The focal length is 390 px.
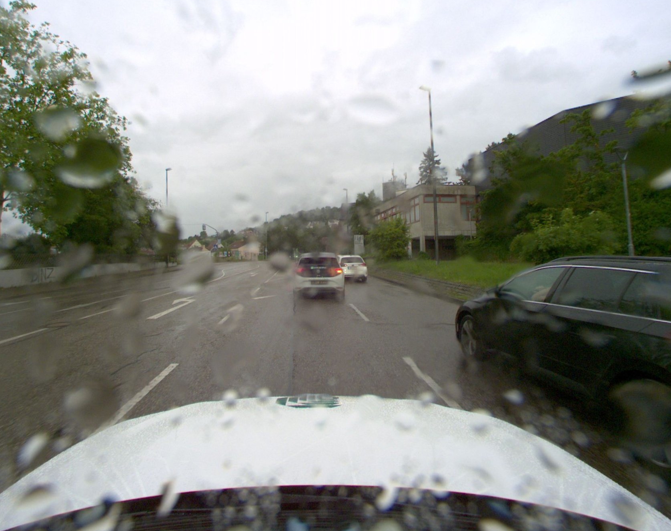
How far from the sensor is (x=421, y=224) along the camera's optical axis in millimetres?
38211

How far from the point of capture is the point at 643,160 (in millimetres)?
26240

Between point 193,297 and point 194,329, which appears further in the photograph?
point 193,297

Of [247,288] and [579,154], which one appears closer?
[247,288]

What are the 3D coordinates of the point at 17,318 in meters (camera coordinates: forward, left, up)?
(9.57, 8.39, -1.38)

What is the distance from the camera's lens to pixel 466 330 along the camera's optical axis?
5663 mm

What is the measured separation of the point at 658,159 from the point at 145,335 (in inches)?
973

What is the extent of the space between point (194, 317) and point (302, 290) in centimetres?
414

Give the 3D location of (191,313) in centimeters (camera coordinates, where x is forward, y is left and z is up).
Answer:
(970, 373, -121)

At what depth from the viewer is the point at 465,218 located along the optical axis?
1536 inches

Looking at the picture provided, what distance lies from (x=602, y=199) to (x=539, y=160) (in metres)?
6.05

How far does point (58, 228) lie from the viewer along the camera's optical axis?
19.9 meters

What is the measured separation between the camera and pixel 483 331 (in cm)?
531

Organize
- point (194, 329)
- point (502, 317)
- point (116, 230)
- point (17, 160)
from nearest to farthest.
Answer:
point (502, 317) → point (194, 329) → point (17, 160) → point (116, 230)

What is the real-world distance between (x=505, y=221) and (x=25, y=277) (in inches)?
1119

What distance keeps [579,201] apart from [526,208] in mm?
3223

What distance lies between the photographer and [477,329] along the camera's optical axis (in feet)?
18.2

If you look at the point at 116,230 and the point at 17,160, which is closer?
the point at 17,160

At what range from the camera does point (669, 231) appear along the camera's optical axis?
57.0 feet

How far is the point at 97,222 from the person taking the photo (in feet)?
78.9

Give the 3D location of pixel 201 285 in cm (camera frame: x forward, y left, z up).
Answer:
(1883, 673, -96)

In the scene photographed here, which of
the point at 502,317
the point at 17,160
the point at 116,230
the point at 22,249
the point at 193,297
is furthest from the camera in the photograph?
the point at 116,230

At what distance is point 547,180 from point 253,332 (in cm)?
2347
